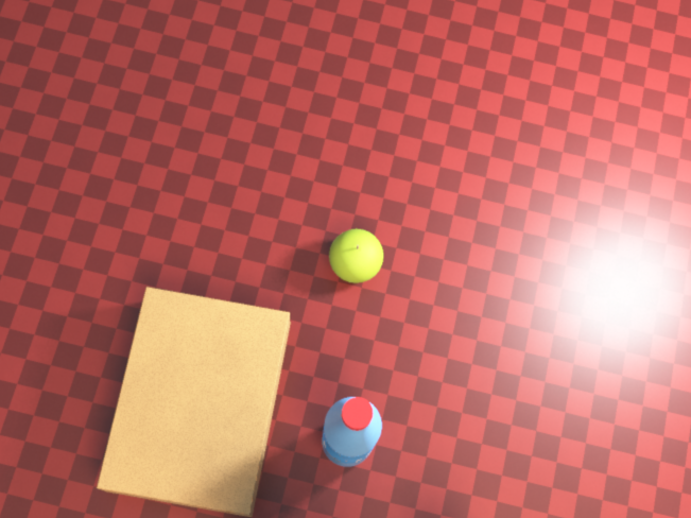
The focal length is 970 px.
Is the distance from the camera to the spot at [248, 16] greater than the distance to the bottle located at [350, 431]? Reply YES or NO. YES.
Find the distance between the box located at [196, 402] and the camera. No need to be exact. Approx. 110 cm.
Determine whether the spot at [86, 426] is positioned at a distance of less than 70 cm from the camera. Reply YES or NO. NO.
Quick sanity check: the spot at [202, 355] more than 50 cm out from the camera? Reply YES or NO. YES.
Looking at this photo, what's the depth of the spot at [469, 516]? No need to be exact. Approx. 113 cm.
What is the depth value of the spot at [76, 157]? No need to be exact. Approx. 124 cm.
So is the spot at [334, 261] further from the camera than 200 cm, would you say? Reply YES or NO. NO.
